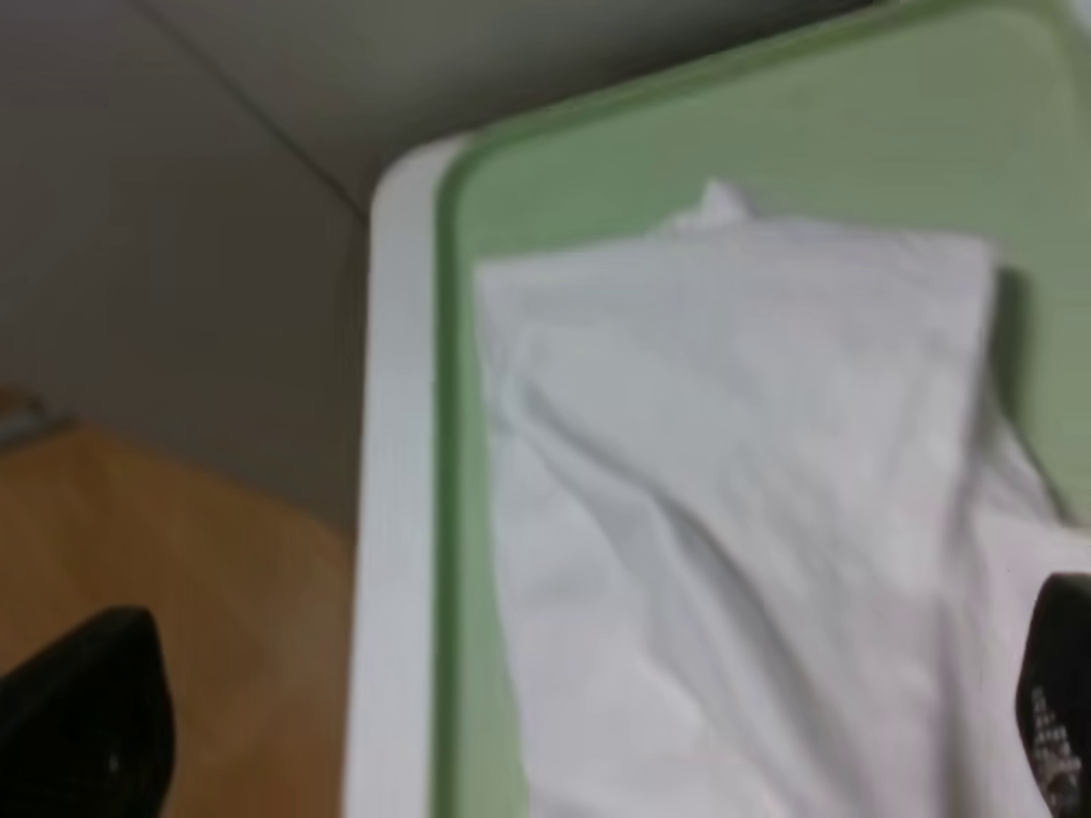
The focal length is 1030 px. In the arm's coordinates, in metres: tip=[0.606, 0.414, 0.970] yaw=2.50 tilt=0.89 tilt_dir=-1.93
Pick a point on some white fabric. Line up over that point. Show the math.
White fabric: at (778, 537)
Going straight down, the gripper lands at: (811, 808)
Offset right in the picture ~ -0.001 m
Offset up in the picture ~ 0.084 m
Picture right, in the arm's axes = (cos(yaw), sin(yaw)) = (cos(2.50), sin(2.50)) = (-0.801, 0.598)
Picture up, in the arm's axes = (-sin(yaw), cos(yaw)) = (-0.598, -0.801)
Move = offset right * picture right + offset up * picture up = -0.001 * (-0.801, 0.598) + 0.084 * (-0.598, -0.801) = (-0.049, -0.068) m
New position = tip + move = (0.606, 0.414) + (-0.049, -0.068) = (0.557, 0.346) m
Length of the move = sqrt((-0.049)**2 + (-0.068)**2) = 0.084 m
Already lined up (within 0.02 m)? 0.084 >= 0.02, so no
